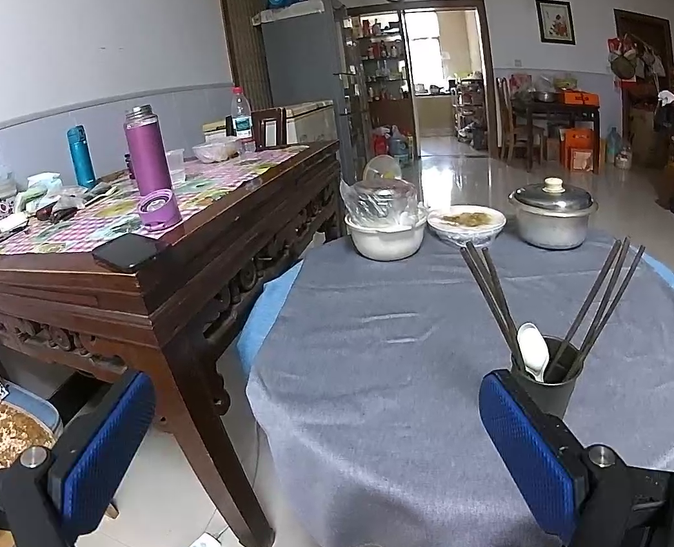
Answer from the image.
Who is nearer to the camera, the black phone at <127, 252> or the grey refrigerator at <303, 57>?
(A) the black phone
(B) the grey refrigerator
A
Who is nearer to the camera, the carved dark wooden side table at <161, 282> or the purple flask at <148, 160>?
(A) the carved dark wooden side table
(B) the purple flask
A
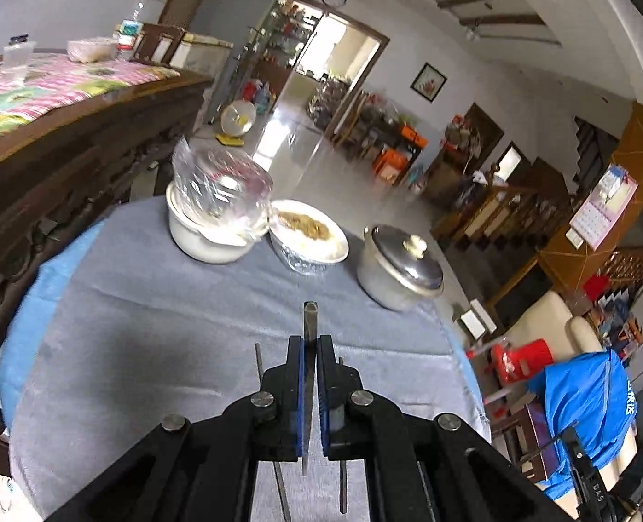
Who is nearer to the camera, the surface at <285, 78> or the surface at <88, 186>?
(A) the surface at <285, 78>
(B) the surface at <88, 186>
B
Who is nearer to the camera, the plastic bag at <214, 213> or the lidded steel pot at <398, 266>?
(A) the lidded steel pot
(B) the plastic bag
B
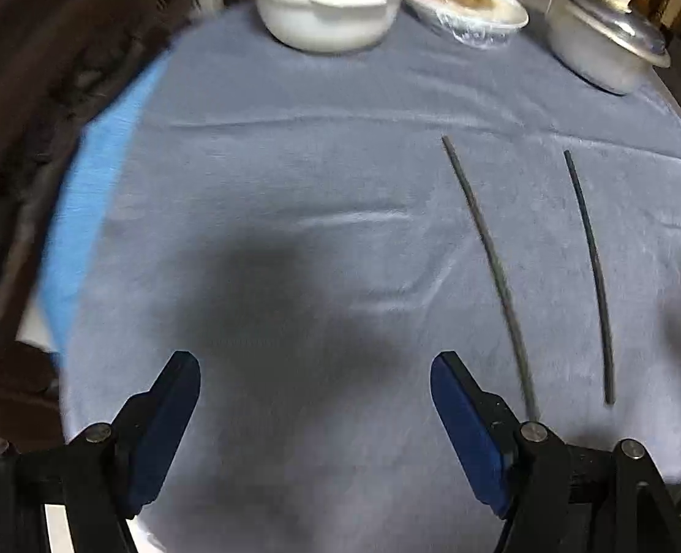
Who is nearer to the camera, the surface at <140, 152> or the covered dish at <467, 6>?
(A) the covered dish at <467, 6>
(B) the surface at <140, 152>
B
Who is nearer to the camera, the plastic-wrapped bowl at <326, 16> or the surface at <368, 67>?
(A) the surface at <368, 67>
(B) the plastic-wrapped bowl at <326, 16>
B
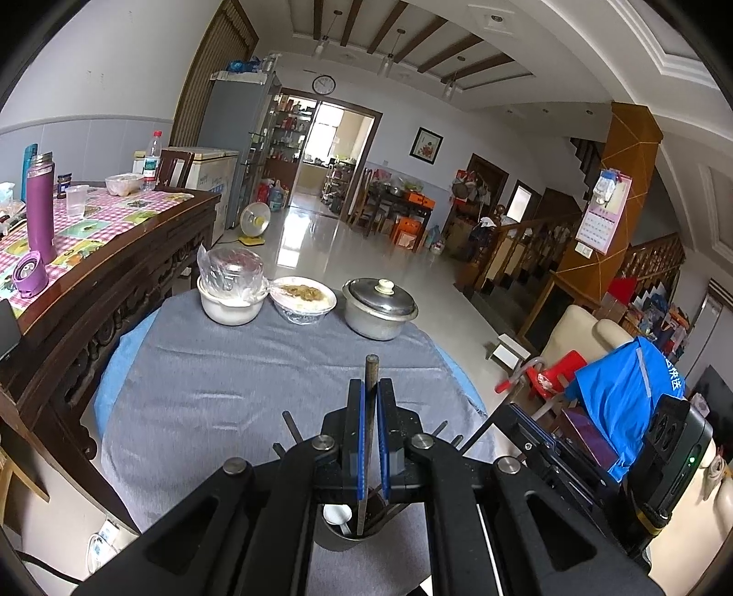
Who is nearer to the camera, the grey-clothed round table at <229, 376> or the dark utensil cup at <348, 534>?
(A) the grey-clothed round table
(B) the dark utensil cup
B
Who is nearer to the camera, the plastic-wrapped dish at <232, 286> or the lidded metal pot at <378, 307>?
(A) the plastic-wrapped dish
(B) the lidded metal pot
A
